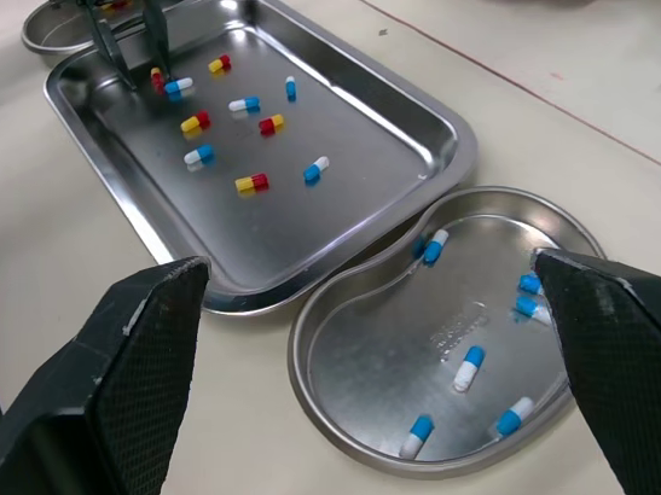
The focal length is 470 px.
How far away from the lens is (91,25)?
372 mm

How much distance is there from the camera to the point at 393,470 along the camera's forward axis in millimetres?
201

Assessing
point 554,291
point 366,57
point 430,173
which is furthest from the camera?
point 366,57

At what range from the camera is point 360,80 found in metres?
0.35

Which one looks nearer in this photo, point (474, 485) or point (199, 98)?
point (474, 485)

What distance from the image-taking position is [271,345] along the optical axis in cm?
24.6

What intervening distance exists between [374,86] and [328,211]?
0.11 m

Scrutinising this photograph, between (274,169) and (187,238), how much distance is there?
0.257 ft

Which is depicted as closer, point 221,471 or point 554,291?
point 554,291

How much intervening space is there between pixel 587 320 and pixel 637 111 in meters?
0.33

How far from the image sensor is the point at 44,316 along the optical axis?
0.27m

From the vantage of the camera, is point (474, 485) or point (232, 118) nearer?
point (474, 485)

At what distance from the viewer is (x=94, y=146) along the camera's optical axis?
12.61 inches

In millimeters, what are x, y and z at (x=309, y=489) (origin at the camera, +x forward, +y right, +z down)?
(206, -9, 106)

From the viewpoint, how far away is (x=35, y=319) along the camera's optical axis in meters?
0.27

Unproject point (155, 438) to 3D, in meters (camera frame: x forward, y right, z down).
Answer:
(0.072, -0.027, 0.029)

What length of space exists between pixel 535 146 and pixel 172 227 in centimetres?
24.6

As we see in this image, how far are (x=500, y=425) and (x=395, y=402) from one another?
4.8 cm

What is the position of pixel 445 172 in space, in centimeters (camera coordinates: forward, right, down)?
(28.4, 6.9, -4.6)

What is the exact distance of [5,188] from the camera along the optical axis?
0.33 metres

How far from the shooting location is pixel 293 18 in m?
0.40

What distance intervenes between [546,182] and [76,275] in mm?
297

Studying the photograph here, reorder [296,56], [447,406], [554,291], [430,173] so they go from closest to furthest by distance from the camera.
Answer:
[554,291] → [447,406] → [430,173] → [296,56]
